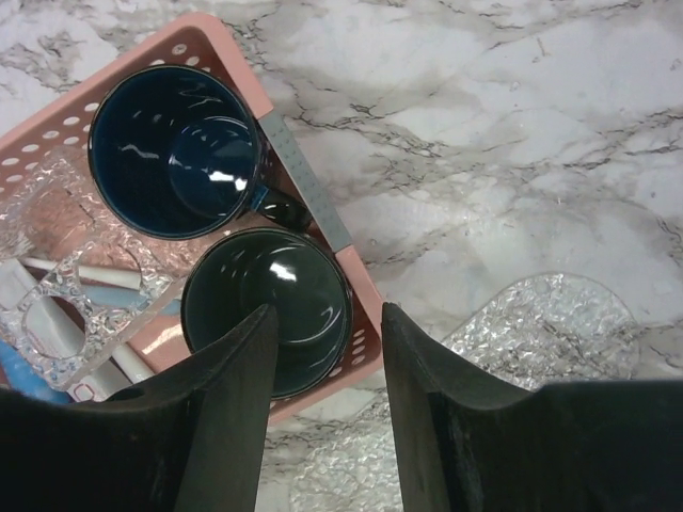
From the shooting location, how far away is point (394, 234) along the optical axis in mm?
296

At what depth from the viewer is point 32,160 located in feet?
0.821

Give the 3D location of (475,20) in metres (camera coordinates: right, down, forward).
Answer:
(0.088, -0.160, 0.278)

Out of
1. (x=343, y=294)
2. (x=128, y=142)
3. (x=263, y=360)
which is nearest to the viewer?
(x=263, y=360)

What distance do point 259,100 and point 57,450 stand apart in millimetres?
197

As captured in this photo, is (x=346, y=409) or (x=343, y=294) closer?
(x=343, y=294)

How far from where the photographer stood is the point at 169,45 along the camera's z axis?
218 millimetres

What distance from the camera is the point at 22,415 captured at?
0.122 ft

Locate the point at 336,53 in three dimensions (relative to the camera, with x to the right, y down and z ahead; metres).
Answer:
(-0.006, -0.141, 0.287)

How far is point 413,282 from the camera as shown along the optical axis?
11.76 inches

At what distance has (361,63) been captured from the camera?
0.939ft

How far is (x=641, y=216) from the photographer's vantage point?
282mm

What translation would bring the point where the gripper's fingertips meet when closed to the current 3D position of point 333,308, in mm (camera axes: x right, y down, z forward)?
(-2, 15, 142)

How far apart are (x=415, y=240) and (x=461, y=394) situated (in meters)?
0.230

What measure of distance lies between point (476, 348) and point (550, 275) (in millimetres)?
72

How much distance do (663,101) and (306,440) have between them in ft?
1.128

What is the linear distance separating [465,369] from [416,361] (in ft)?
0.035

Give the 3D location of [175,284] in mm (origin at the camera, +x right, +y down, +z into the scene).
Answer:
(-92, 14, 228)

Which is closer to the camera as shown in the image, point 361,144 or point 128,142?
point 128,142

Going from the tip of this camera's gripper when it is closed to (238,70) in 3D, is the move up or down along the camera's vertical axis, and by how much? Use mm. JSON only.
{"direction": "up", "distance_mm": 115}

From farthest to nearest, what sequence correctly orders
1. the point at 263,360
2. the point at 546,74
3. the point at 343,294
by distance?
the point at 546,74 → the point at 343,294 → the point at 263,360

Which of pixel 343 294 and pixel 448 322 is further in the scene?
pixel 448 322

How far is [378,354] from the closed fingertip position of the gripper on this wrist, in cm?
8.4

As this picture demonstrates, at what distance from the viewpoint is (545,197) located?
0.938 ft

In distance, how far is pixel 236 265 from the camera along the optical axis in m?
0.256

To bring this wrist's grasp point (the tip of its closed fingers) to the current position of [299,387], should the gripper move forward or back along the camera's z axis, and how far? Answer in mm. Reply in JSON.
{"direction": "forward", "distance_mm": 71}
